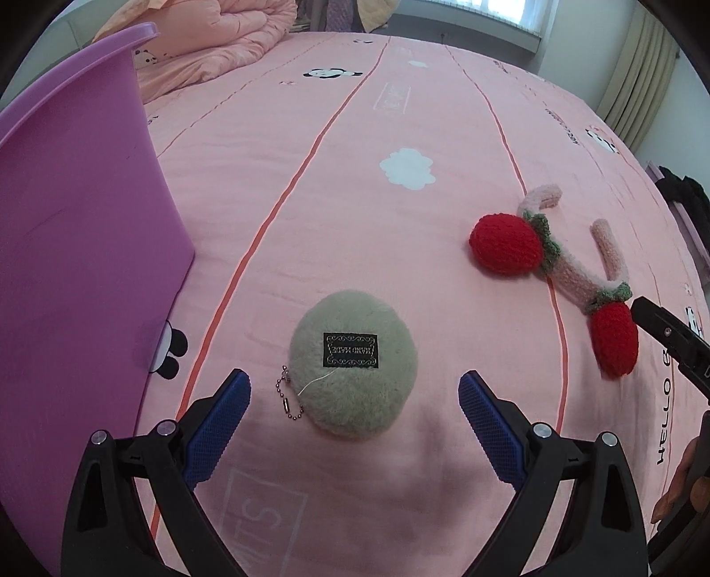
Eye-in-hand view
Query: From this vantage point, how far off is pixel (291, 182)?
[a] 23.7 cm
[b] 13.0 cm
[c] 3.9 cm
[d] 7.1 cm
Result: [a] 23.7 cm
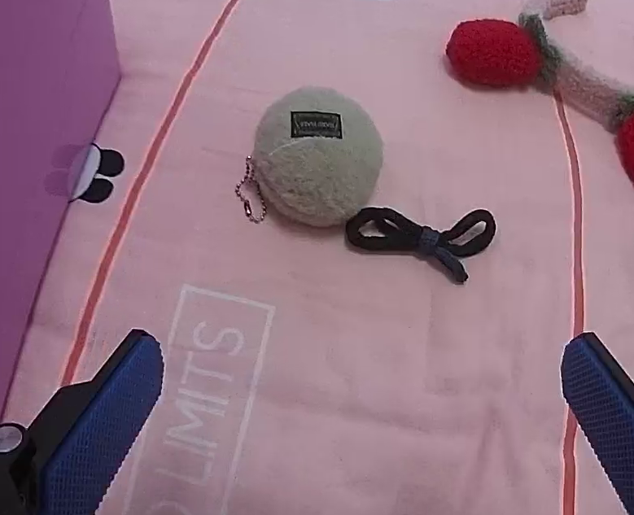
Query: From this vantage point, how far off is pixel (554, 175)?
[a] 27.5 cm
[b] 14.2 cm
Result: [a] 27.5 cm
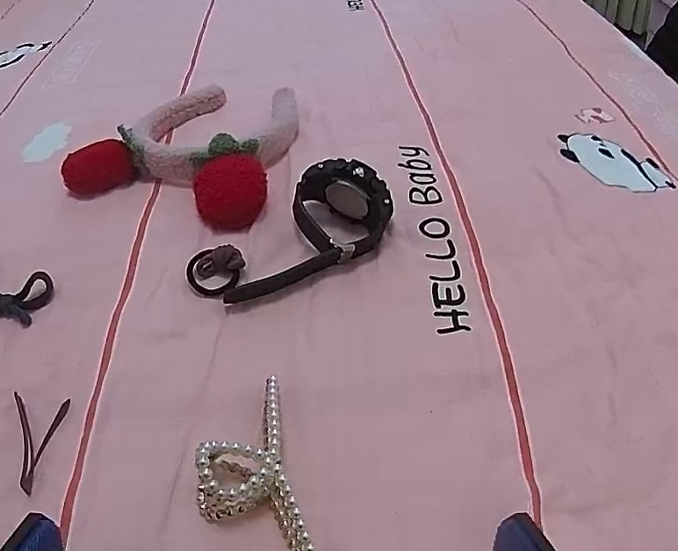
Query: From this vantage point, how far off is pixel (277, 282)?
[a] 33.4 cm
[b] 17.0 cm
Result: [a] 33.4 cm
